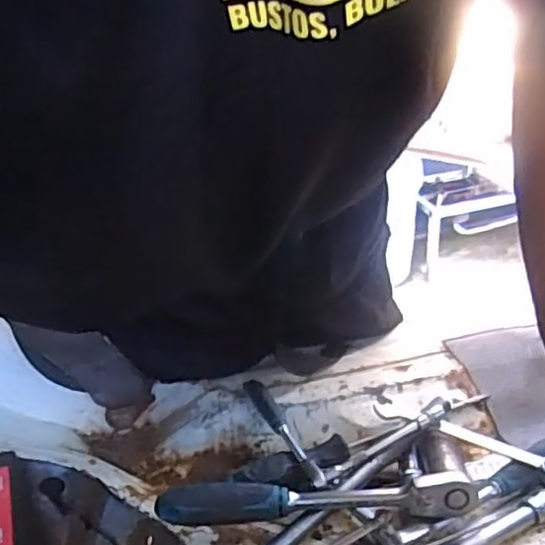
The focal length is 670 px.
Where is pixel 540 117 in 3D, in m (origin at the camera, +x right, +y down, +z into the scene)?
(0.078, -0.043, 0.210)

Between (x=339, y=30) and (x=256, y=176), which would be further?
(x=256, y=176)

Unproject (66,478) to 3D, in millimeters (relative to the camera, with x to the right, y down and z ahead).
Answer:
(-200, 200, 622)

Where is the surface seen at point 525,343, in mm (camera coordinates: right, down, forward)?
(252, 73, 676)

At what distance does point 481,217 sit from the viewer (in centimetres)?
242.4

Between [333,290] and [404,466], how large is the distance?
0.546 ft

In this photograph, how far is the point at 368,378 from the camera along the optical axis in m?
0.647

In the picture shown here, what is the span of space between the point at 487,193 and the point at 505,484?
1962mm

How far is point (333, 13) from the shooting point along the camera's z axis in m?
0.243

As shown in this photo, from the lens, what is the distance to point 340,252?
591mm

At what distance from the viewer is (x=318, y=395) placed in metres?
0.627

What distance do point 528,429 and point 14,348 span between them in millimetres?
464

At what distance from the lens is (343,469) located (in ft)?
1.755

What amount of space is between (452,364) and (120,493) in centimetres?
33.9

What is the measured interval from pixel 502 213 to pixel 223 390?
199.8 cm

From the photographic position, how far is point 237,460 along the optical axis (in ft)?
1.960

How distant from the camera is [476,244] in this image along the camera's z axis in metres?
2.572

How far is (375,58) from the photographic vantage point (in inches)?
10.49
